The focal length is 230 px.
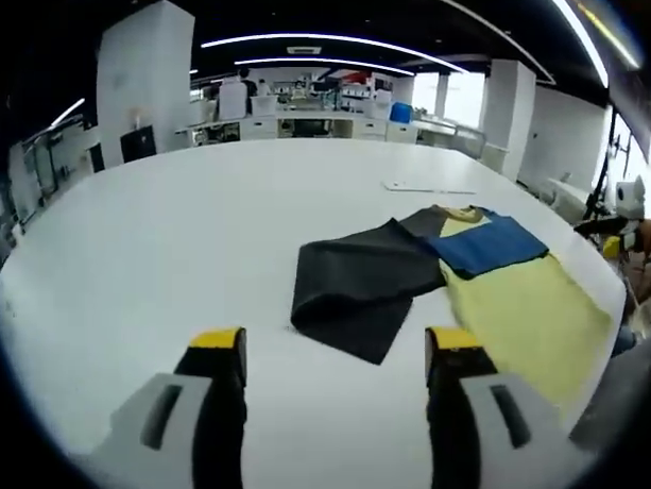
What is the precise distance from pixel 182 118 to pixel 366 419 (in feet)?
9.164

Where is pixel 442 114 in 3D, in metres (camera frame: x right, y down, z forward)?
(3.271, -3.641, 4.891)

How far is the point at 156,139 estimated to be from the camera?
1646 millimetres

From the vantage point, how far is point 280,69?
16.308 ft

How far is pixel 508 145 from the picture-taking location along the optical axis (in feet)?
9.024

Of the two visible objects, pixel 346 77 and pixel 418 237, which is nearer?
pixel 418 237

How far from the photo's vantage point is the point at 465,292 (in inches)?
9.40

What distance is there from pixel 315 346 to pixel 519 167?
5.485m

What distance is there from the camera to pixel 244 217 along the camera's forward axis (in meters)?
0.367

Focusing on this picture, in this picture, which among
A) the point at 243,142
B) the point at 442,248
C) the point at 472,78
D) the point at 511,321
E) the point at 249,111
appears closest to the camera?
the point at 511,321

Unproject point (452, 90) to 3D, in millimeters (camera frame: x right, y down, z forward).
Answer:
(3488, -4203, 4334)

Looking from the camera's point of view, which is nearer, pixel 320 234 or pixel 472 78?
pixel 320 234

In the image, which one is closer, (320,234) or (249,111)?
(320,234)

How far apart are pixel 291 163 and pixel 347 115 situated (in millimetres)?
2116

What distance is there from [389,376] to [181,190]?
0.566m

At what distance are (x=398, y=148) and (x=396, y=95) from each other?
6.788m

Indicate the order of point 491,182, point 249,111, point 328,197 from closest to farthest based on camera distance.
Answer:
point 328,197 → point 491,182 → point 249,111

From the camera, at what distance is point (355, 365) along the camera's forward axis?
177 mm

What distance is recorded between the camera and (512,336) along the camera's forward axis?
179 millimetres

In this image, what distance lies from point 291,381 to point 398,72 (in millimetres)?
7998

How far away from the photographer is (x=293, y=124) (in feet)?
9.393

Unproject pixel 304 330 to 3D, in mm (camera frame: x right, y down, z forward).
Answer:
(-21, 83, 206)

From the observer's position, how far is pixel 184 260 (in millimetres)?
271
